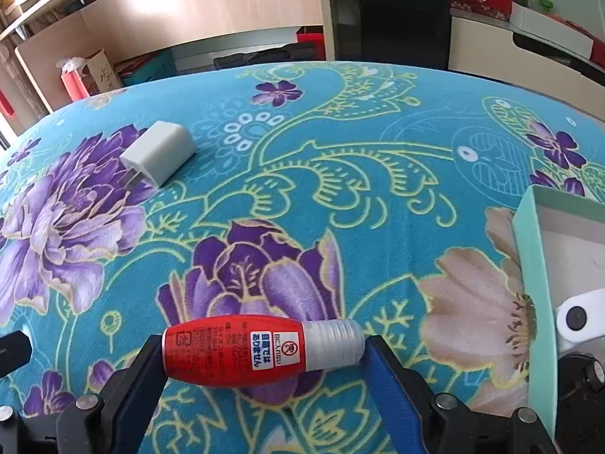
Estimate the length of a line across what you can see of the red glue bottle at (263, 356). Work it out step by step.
Real size ≈ 2.5 cm
Edges: (263, 315), (263, 383)
Size in the image = 383 − 315 = 68 px
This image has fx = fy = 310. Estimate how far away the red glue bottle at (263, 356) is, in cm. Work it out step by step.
Distance from the camera = focal length × real size / size in the image = 310 × 2.5 / 68 = 11.4 cm
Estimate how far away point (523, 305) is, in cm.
10.9
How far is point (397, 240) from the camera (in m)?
0.145
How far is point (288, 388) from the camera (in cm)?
11.8
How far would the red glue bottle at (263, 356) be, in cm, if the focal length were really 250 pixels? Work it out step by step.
Distance from the camera = focal length × real size / size in the image = 250 × 2.5 / 68 = 9.2 cm
